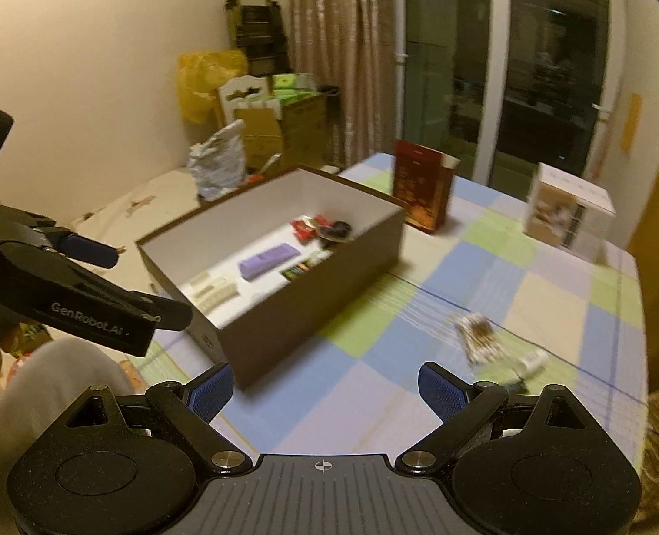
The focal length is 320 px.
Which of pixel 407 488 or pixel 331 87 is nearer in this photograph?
pixel 407 488

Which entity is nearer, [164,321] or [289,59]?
[164,321]

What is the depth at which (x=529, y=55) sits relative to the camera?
4.278ft

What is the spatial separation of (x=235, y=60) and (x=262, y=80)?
0.20 metres

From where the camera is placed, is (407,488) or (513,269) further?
(513,269)

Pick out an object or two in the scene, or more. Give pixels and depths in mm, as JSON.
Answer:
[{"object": "swab packet", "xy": [476, 338], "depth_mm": 411}]

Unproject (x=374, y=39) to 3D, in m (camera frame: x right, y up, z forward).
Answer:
(0.250, 1.238, 1.425)

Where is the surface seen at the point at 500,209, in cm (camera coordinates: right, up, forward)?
(41.4, 14.5, 70.3)

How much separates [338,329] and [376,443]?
173 mm

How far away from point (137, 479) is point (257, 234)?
0.59 m

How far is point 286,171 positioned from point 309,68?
1.73m

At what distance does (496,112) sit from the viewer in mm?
1475

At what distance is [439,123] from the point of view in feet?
8.07

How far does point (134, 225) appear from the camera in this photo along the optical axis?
4.088 ft

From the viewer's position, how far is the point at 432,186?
1.842ft

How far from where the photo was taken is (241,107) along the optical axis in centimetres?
128.8

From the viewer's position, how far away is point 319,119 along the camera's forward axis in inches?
59.08

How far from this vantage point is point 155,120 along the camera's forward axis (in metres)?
1.44
